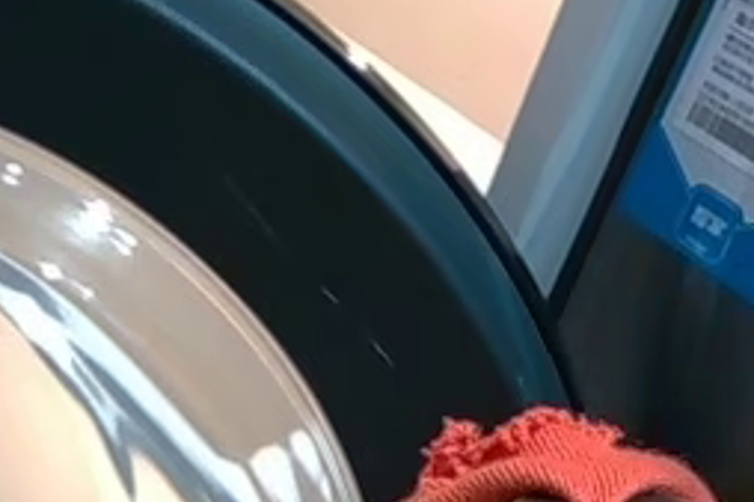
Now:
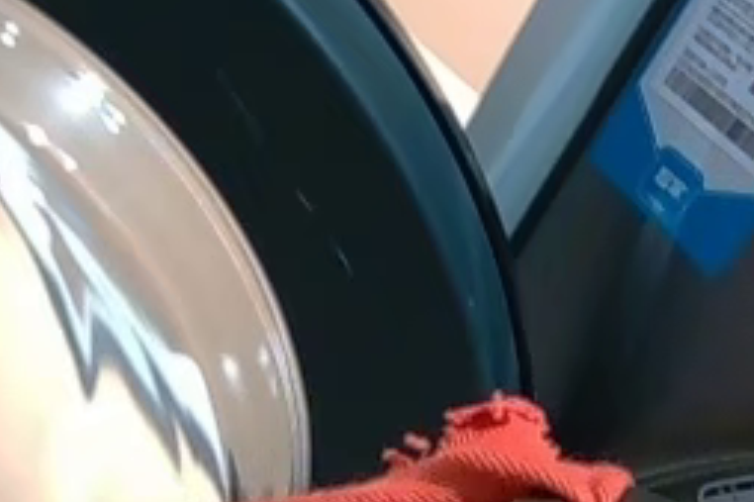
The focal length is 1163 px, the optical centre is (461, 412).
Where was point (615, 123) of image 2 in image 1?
[641, 167]
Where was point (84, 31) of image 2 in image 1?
[85, 158]
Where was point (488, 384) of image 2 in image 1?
hidden
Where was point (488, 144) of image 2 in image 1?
[512, 209]
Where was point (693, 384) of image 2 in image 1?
out of view
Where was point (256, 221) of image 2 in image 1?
[286, 324]
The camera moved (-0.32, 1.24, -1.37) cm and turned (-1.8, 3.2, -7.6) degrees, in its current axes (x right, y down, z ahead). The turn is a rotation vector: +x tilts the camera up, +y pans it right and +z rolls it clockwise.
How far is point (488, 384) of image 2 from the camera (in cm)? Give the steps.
Match in image 1: hidden, so can't triangulate
Depth by eye ≈ 33.1 cm
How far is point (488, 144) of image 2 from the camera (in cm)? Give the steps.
Match in image 1: (512, 209)
Lens distortion: small
With the camera's turn undone = (512, 209) rotated by (1.8, -3.2, 7.6) degrees = (476, 176)
Shift in y = 176 − 144 = 32 px
Pixels from centre = 176 − 412 = -236 px
Depth = (focal length × move down − pixels from centre × move ahead) ÷ shift = (1163 × 1.24 − (-236) × (-1.37)) ÷ 32 = (1442.12 − 323.32) ÷ 32 = 1118.8 ÷ 32 = 35.0 cm
